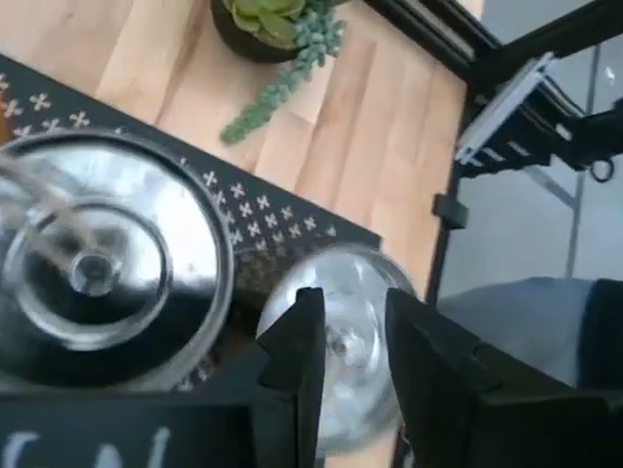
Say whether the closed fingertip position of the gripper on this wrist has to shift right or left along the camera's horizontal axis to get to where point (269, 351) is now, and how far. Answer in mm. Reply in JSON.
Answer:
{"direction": "left", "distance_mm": 19}

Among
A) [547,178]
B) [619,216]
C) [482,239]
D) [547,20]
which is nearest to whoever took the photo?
[547,20]

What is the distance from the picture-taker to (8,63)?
181mm

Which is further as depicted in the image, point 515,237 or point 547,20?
point 515,237

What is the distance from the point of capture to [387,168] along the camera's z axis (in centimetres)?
47.6

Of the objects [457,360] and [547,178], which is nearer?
[457,360]

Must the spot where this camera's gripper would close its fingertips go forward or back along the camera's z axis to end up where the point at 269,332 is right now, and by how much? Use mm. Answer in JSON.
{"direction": "back", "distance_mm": 30}

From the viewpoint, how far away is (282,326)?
81 mm

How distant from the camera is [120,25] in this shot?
33.4 centimetres

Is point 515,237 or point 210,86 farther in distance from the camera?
point 515,237

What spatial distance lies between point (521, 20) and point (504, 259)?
1.573m

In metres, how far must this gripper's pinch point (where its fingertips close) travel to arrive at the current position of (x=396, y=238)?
0.377

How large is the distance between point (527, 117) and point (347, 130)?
337mm

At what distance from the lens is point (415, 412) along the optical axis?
0.270ft

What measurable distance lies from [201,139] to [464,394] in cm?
34.1

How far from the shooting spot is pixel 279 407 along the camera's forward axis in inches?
1.83

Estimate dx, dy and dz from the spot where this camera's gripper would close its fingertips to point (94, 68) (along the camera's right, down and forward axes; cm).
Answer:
(-17.8, -14.7, 21.4)

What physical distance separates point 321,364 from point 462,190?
50.3cm

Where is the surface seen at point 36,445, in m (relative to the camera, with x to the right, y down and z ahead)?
(-0.024, 0.018, 0.036)

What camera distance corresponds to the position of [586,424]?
3.8 centimetres

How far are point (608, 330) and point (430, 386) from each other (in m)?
0.700

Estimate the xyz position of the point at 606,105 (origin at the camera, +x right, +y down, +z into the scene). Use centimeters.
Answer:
(50.0, -21.6, 69.7)

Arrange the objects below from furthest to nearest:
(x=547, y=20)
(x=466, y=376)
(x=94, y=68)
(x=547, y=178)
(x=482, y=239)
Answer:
(x=547, y=178)
(x=482, y=239)
(x=547, y=20)
(x=94, y=68)
(x=466, y=376)

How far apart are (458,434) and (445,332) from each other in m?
0.019

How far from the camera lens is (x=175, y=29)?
0.358 metres

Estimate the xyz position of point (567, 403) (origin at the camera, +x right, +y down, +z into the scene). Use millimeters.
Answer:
(25, 17, 41)

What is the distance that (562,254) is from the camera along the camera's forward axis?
2209 millimetres
